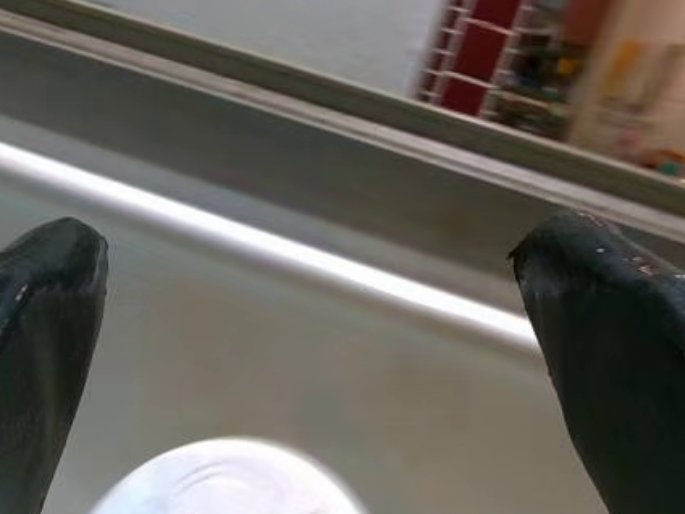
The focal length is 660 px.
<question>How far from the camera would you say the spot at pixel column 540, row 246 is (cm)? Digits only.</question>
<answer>9.9</answer>
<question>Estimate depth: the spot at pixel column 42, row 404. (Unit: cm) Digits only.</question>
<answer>7.3</answer>
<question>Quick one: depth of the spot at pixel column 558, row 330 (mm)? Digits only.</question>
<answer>94</answer>
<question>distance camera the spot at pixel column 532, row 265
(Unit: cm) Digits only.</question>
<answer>10.2</answer>
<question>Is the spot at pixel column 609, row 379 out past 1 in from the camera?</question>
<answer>Yes.</answer>
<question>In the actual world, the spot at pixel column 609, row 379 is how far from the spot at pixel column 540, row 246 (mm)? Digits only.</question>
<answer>24</answer>
